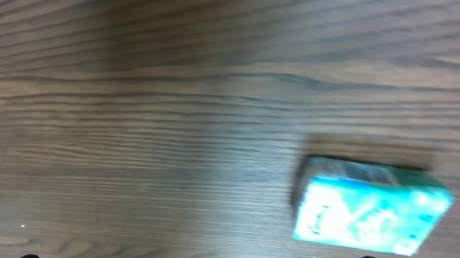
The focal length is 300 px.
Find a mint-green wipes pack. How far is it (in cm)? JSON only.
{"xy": [372, 207], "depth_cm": 17.1}
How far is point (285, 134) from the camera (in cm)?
18.2
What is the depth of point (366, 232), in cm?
18.4
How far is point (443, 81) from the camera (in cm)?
14.9
